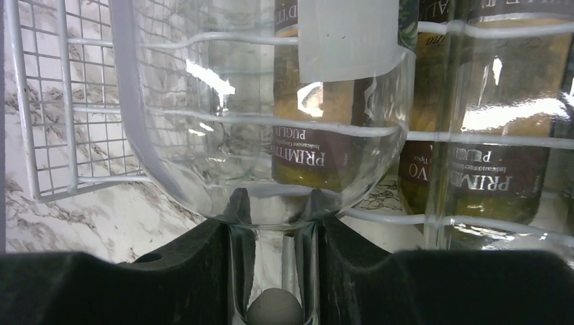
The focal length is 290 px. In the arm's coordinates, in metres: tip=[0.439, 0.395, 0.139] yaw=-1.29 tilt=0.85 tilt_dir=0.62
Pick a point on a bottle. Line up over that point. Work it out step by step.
Bottle: pixel (515, 67)
Where the gripper would land: (329, 175)
Gap right in the image ≈ 0.107 m
Gap up in the image ≈ 0.063 m
Image right, in the arm's axes = (cos(yaw), sin(yaw)) = (cos(-1.29), sin(-1.29)) = (0.277, -0.961)
Image up, in the arm's axes = (-sin(yaw), cos(yaw)) = (0.961, 0.277)
Move = gap right · image right + gap up · image up = 0.107 · (0.277, -0.961) + 0.063 · (0.961, 0.277) = (0.090, -0.085) m
New position = tip + move = (0.439, 0.395) + (0.090, -0.085) = (0.529, 0.310) m
Distance to move = √(0.090² + (-0.085)²) = 0.124 m
Lined up already (within 0.02 m)? 0.124 ≥ 0.02, so no
